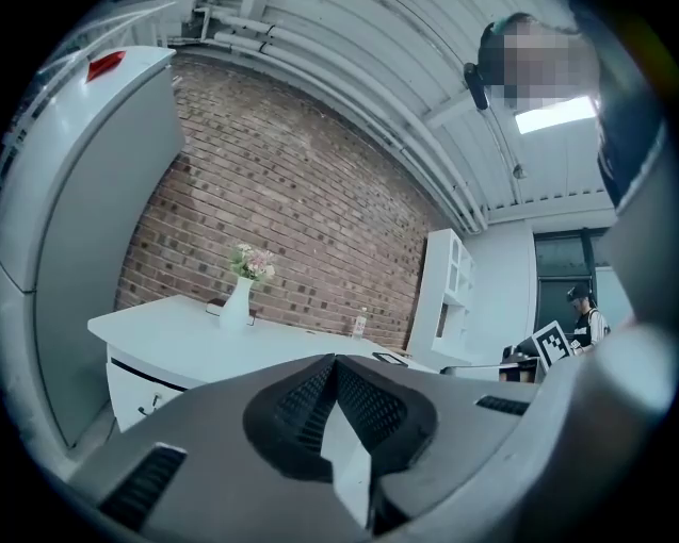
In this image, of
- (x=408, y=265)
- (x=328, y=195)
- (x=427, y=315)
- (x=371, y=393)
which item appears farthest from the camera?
(x=408, y=265)

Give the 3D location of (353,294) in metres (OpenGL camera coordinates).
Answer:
(0.101, -0.167, -1.159)

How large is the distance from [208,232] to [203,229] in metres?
0.035

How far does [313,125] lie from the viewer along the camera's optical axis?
997 mm

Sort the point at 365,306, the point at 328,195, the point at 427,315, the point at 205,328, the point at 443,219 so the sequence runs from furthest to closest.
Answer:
the point at 443,219, the point at 427,315, the point at 365,306, the point at 328,195, the point at 205,328

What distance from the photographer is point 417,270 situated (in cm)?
157.8

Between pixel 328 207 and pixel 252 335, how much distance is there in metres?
0.903

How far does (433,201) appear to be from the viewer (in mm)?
1845

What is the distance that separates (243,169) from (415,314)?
189.6cm

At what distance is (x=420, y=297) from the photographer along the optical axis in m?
1.472

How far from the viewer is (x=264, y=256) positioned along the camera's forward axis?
1.765 feet

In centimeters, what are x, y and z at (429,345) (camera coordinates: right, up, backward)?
(77.7, -64.8, -122.6)

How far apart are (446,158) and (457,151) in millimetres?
509

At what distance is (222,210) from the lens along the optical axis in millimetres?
728

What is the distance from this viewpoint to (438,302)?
51.14 inches

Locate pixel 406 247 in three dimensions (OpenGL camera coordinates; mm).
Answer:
(656, 234, -1493)

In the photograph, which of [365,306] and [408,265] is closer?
[365,306]

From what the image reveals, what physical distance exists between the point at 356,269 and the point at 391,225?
57.8 centimetres

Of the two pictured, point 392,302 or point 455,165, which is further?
point 455,165

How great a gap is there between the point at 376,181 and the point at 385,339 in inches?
55.58

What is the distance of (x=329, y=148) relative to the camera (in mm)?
1069

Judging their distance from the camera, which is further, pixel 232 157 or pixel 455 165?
pixel 455 165

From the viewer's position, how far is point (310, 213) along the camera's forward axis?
99.6 centimetres
